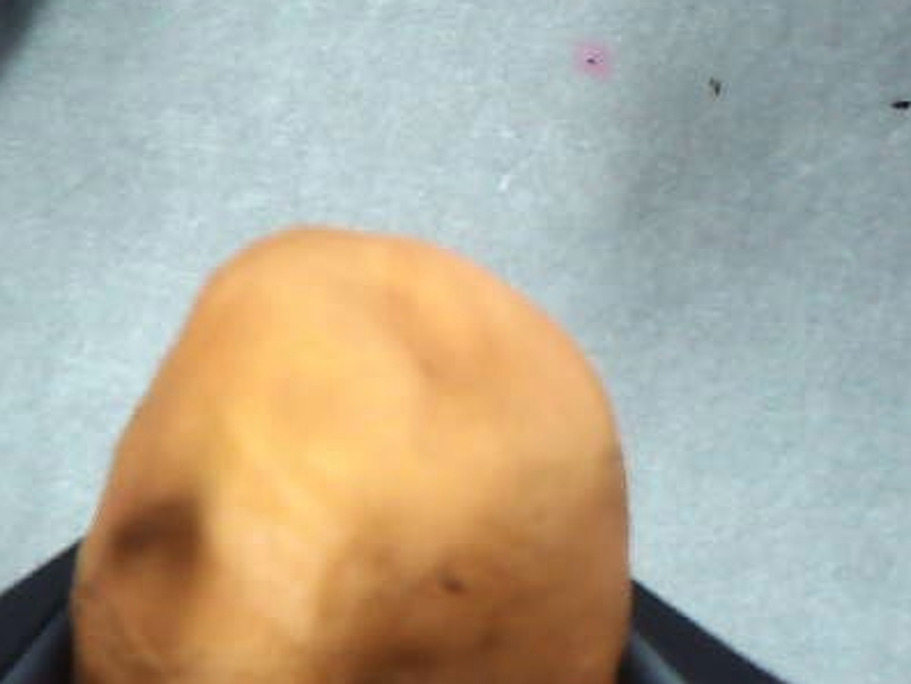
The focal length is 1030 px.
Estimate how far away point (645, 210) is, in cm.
31.9
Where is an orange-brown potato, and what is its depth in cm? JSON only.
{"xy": [350, 602], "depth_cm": 8.1}
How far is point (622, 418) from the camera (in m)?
0.32
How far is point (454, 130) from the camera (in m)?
0.33
